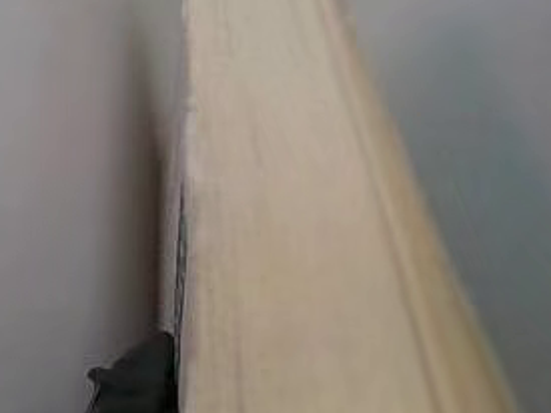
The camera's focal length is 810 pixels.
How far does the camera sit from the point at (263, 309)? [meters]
Approx. 0.070 m.
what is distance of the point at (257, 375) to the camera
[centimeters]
Approx. 6.6 cm.
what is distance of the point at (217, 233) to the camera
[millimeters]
Approx. 75 mm.
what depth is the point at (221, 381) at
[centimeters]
Approx. 6.6 cm.
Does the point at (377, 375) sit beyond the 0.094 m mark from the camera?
No.
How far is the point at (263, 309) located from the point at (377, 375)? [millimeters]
Approx. 11 mm.
